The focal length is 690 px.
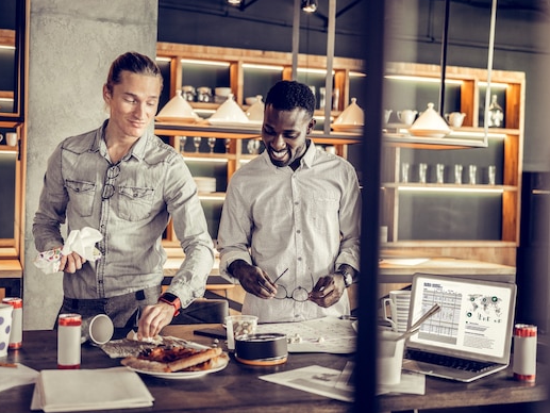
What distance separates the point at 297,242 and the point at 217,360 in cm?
87

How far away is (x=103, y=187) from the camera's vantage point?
8.13 feet

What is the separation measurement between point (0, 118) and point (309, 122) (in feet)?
6.06

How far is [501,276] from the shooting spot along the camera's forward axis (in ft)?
20.5

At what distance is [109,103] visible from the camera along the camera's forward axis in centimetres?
251

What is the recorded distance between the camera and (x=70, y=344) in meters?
1.84

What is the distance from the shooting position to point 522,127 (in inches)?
315

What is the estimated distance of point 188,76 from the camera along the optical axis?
7.14 metres

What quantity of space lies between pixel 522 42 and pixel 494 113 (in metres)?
1.58

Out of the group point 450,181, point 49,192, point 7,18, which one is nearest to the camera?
point 49,192

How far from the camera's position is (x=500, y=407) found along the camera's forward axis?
88.1 inches

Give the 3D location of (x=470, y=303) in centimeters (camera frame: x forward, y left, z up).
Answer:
(210, -59, -29)

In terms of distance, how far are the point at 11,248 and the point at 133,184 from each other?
4.09m

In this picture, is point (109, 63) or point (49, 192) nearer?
point (49, 192)

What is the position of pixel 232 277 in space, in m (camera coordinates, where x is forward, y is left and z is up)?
(2.58, 0.16, -0.26)

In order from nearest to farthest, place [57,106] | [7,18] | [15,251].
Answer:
[57,106]
[15,251]
[7,18]

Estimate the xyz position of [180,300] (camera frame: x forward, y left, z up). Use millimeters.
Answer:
(2130, 290, -289)

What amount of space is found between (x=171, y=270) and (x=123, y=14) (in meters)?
1.78

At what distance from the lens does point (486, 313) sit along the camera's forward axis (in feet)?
6.76

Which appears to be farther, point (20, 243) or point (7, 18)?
point (7, 18)

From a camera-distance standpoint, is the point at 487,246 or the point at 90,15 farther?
the point at 487,246

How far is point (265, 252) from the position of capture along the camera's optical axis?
2.67 metres

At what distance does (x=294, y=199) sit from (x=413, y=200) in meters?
5.62
